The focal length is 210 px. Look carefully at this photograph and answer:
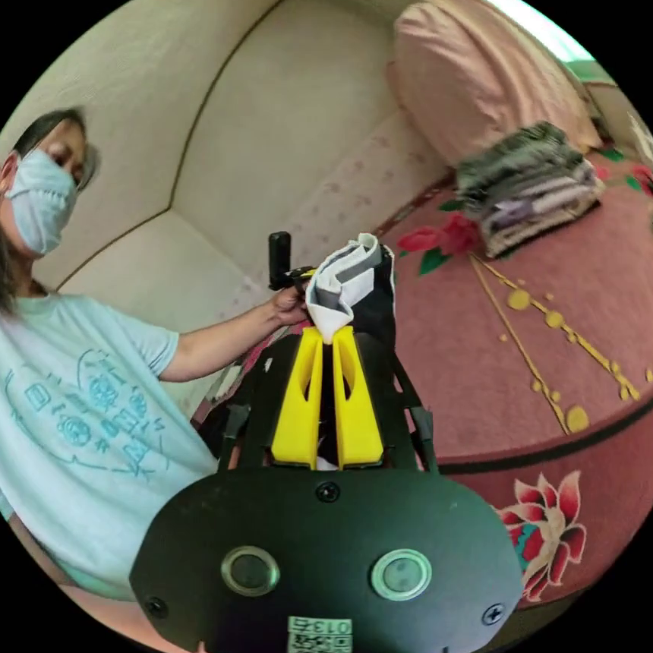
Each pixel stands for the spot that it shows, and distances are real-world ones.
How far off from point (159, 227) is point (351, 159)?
241.6cm

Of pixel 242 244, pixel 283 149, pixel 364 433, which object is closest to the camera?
pixel 364 433

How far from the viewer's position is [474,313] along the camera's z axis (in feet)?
1.360

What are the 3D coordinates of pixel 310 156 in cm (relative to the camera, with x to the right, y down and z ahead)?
(-13.8, -143.3, 147.2)

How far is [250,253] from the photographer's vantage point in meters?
2.390

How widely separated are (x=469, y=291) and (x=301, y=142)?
1.816 m

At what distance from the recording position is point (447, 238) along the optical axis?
721 mm

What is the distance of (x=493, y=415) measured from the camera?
252 mm

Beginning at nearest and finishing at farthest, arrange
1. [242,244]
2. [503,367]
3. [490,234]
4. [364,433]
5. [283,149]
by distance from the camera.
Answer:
1. [364,433]
2. [503,367]
3. [490,234]
4. [283,149]
5. [242,244]

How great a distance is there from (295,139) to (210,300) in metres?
1.902

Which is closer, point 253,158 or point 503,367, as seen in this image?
point 503,367

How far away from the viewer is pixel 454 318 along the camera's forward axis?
0.458 m

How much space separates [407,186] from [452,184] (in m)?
0.470

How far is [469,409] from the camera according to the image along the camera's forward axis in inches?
11.54

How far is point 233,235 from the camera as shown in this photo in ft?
7.472

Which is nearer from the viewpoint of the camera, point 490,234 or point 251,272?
point 490,234

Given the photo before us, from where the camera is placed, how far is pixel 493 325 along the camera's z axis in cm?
35.4

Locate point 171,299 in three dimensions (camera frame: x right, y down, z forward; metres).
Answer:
(-1.714, -0.300, 1.996)

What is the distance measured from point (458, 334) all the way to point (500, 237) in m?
0.287

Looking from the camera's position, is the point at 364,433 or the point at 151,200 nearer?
the point at 364,433

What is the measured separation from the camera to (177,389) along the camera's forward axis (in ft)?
5.825

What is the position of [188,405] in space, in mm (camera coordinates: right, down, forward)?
(-1385, 786, 1798)

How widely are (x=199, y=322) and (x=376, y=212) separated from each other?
2108mm
